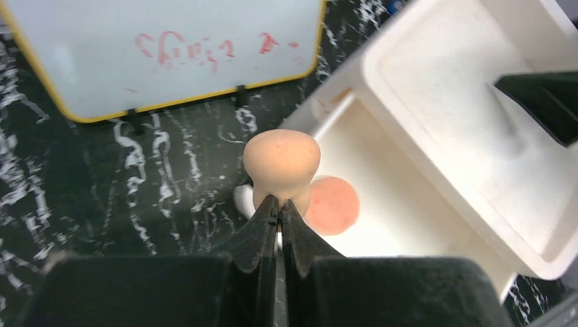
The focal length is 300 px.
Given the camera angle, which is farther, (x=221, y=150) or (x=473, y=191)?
(x=221, y=150)

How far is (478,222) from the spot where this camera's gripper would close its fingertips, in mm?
209

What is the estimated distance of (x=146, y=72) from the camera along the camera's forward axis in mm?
358

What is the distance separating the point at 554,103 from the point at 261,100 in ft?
1.144

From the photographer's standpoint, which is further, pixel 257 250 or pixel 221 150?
pixel 221 150

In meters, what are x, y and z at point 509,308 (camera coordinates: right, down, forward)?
(0.441, 0.278, 0.568)

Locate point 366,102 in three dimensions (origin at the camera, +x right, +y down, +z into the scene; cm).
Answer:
(6.9, -5.3, 24.6)

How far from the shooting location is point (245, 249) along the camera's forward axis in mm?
81

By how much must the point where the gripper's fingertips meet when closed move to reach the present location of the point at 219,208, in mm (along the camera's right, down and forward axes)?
(-90, 44, 278)

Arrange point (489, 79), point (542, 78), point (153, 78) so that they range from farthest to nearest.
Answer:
point (153, 78)
point (489, 79)
point (542, 78)

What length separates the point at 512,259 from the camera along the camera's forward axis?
0.266m

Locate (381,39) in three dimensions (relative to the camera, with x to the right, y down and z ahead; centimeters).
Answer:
(7.8, -10.2, 23.4)

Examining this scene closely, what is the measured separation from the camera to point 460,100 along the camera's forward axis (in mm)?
269

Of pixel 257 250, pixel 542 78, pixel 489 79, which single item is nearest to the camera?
pixel 257 250

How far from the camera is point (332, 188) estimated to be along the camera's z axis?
0.298 metres

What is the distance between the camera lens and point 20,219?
0.355 meters

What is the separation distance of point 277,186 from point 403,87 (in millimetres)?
172

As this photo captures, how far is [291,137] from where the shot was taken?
14.2 cm

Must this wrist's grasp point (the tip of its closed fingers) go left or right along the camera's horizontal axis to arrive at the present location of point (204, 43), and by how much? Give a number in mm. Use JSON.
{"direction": "left", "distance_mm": 96}

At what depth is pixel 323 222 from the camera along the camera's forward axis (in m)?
0.292

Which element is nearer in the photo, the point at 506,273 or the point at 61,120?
the point at 506,273

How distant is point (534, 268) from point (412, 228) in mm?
109

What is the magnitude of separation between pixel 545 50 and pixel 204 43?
14.48 inches

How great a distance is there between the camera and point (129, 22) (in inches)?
12.36

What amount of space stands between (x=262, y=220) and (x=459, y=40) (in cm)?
28.0

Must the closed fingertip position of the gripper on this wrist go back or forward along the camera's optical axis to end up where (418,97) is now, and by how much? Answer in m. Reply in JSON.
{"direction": "forward", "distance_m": 0.106}

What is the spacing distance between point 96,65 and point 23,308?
11.78 inches
